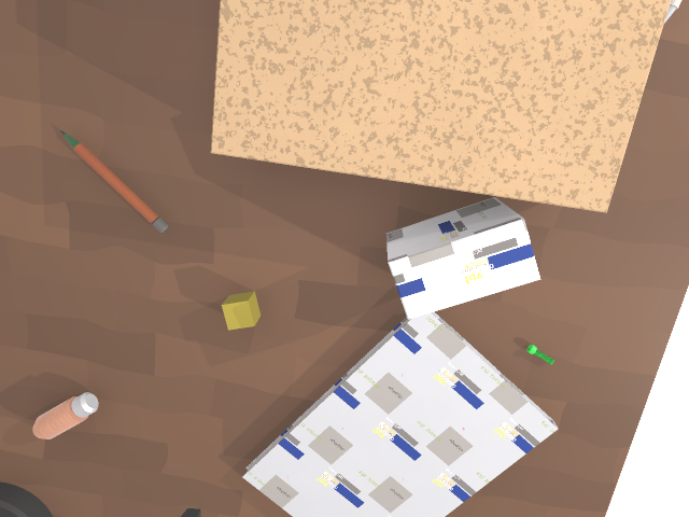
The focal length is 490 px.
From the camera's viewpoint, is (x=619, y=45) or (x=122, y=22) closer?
(x=619, y=45)

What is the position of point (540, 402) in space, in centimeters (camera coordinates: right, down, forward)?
(14.7, 10.7, 36.8)

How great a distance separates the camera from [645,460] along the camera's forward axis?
1.31m

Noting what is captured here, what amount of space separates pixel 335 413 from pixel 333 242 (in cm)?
12.9

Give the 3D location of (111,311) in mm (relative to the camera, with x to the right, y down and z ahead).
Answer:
(-175, 40, 371)

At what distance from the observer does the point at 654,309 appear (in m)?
0.34

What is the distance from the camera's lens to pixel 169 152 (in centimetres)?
33.4

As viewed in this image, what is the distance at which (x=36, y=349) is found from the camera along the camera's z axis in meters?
0.38

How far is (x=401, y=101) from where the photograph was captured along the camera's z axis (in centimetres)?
25.2

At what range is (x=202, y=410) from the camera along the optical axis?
39.0 cm

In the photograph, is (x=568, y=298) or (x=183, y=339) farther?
(x=183, y=339)

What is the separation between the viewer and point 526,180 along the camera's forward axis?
258 millimetres

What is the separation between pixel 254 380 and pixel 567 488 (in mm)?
260

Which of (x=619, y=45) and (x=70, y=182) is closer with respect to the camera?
(x=619, y=45)

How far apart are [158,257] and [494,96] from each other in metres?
0.25

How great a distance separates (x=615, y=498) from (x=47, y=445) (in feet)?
4.76

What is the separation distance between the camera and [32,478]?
0.42 metres
